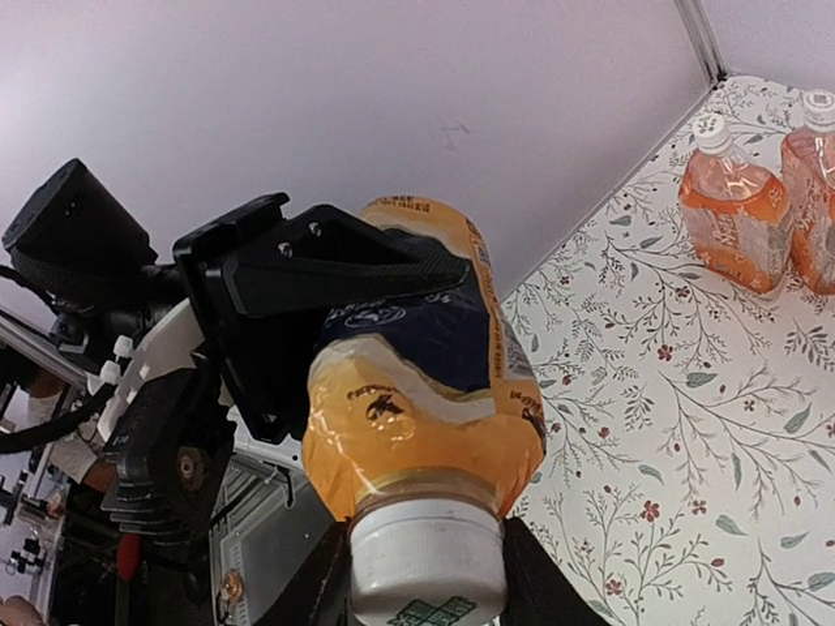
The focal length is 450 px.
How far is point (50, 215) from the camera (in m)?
0.141
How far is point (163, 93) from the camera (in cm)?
39.2
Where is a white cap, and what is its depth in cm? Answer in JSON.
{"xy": [427, 566], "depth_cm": 6.5}
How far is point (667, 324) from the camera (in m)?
0.428
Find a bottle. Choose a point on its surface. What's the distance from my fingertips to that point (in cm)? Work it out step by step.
Where the fingertips would meet: pixel (425, 538), depth: about 9.3 cm
Bottle: pixel (424, 442), depth: about 8.3 cm
Ahead = object depth - fingertip depth = 8.3 - 9.3 = -1.0 cm
Right of the fingertips: about 0.0 cm
Down from the fingertips: about -2.7 cm
Straight-line distance = sqrt(ahead^2 + right^2 + down^2) = sqrt((-1.0)^2 + 0.0^2 + (-2.7)^2) = 2.9 cm
